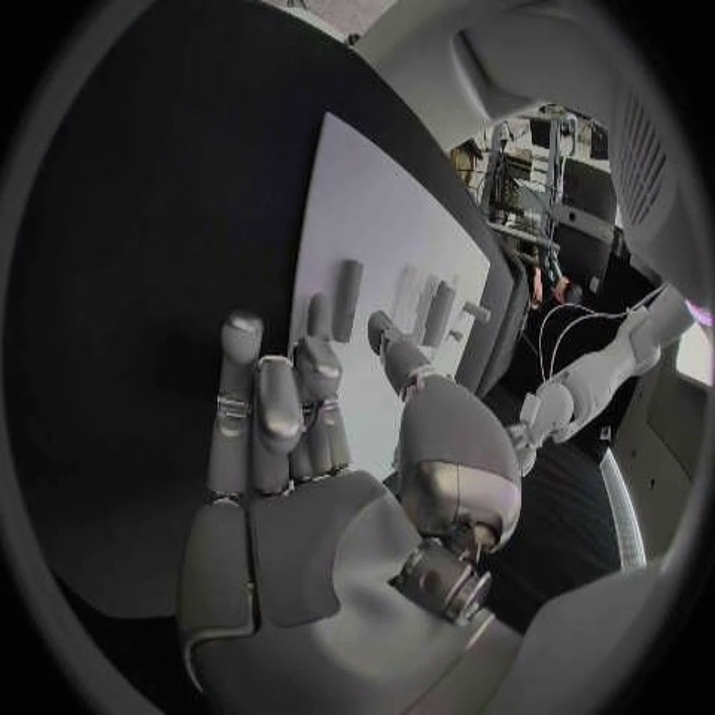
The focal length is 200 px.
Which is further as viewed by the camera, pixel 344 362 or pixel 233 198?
pixel 344 362

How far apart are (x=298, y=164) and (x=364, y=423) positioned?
0.734 feet

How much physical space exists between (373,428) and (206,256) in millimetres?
238

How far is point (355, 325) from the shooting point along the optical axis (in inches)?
7.07

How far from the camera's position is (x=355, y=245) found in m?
0.149

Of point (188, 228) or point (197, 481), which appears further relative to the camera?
point (197, 481)

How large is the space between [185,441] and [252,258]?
128 millimetres

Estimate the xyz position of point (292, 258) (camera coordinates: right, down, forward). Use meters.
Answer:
(-0.043, -0.054, 0.130)

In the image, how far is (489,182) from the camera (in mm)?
817

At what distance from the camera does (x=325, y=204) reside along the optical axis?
0.123 metres

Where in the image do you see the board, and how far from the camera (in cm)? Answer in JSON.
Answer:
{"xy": [350, 194], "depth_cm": 13.1}

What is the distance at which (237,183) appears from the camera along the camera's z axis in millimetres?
91

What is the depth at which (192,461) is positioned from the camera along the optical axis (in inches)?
5.15

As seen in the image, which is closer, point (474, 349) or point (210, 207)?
point (210, 207)

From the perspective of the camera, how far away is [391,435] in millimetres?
310

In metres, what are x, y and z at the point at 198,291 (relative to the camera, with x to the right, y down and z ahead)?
(-0.097, -0.032, 0.100)

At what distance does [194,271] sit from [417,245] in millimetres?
196

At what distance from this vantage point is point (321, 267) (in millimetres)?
139

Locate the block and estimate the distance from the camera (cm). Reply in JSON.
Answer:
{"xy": [347, 288], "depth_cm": 14.4}
